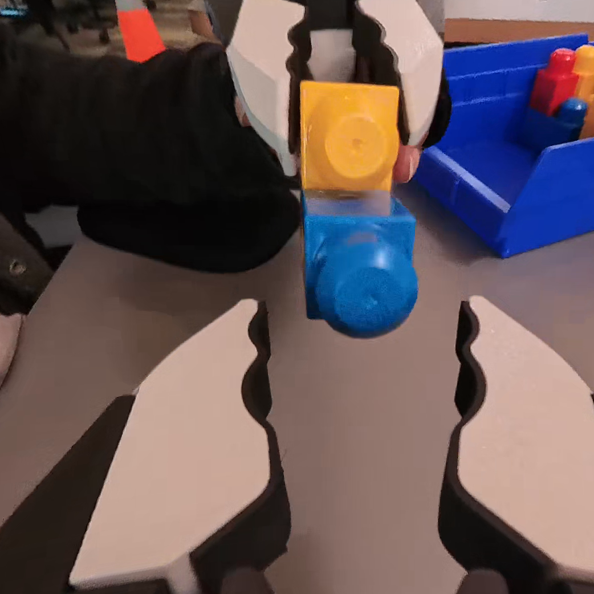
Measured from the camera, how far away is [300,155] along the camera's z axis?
15.6 cm

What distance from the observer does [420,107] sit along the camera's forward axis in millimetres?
157

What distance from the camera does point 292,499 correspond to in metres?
0.236

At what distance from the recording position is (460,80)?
0.473 metres

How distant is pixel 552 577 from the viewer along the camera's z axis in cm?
5.4

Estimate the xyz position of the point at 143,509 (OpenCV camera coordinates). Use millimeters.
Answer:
(-22, 32, 71)

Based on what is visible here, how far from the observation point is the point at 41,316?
0.358 meters

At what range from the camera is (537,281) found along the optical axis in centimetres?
34.7

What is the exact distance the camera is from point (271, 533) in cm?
7.2

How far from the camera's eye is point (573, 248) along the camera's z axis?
0.376m
